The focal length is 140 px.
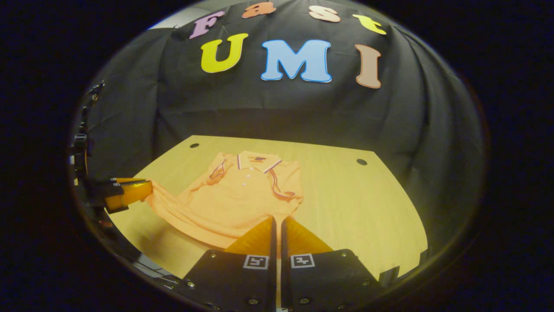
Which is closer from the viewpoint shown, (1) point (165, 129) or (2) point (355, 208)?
(2) point (355, 208)

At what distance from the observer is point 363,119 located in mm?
584

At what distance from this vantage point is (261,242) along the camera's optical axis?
0.09 m

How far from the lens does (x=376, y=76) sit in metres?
0.42

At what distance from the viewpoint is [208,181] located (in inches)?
15.08

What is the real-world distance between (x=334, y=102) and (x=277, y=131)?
343mm

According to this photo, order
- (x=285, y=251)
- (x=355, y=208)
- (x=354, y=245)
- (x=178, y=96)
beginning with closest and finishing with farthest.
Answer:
(x=285, y=251) < (x=354, y=245) < (x=355, y=208) < (x=178, y=96)

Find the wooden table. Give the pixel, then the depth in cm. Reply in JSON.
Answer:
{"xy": [359, 207], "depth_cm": 32.1}

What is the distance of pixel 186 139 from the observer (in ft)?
2.29

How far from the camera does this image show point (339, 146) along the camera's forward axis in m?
0.69

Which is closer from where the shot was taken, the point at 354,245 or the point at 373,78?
the point at 354,245

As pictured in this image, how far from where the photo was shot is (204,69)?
545 mm

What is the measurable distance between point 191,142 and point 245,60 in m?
0.59

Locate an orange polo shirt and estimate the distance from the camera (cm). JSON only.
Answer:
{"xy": [233, 203], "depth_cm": 33.5}

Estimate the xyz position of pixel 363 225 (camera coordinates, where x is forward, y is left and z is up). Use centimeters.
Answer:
(26.7, -22.3, -19.1)

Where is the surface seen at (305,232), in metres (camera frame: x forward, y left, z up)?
(0.106, -0.025, -0.074)

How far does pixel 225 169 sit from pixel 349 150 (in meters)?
0.58

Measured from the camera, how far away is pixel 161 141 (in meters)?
0.66

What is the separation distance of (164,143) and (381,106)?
131.6cm
